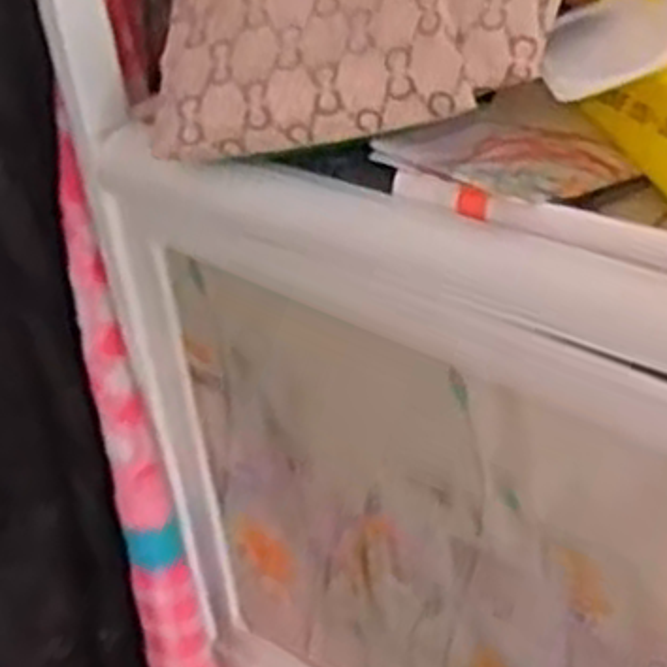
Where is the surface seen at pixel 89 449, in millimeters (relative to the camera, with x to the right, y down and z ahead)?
(-111, 53, 634)

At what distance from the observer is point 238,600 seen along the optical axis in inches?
26.05

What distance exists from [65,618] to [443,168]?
32.9cm

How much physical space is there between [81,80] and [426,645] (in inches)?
10.69

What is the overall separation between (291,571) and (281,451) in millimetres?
71

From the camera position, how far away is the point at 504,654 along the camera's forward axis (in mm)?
529

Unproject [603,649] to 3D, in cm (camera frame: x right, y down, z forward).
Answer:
(9.8, 11.5, 48.2)

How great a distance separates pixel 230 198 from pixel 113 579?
23.6cm

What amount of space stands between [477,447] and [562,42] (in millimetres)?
154

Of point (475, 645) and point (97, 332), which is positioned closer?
point (475, 645)

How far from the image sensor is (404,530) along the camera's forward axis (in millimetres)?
537

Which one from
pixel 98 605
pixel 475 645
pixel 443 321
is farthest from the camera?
pixel 98 605

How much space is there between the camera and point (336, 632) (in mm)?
615

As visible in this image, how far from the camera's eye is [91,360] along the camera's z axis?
0.61m

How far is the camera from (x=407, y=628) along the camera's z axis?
571 mm

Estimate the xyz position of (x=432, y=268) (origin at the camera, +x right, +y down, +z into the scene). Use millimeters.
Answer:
(35, -23, 467)

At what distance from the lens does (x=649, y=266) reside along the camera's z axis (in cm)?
41.8

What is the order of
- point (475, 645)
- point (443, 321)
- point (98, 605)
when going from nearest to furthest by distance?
point (443, 321) → point (475, 645) → point (98, 605)

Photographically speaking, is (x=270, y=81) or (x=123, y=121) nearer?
(x=270, y=81)

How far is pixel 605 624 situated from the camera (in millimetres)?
477

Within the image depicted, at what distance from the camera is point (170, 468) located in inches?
24.84

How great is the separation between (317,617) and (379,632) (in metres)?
0.04

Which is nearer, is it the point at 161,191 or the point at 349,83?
the point at 349,83
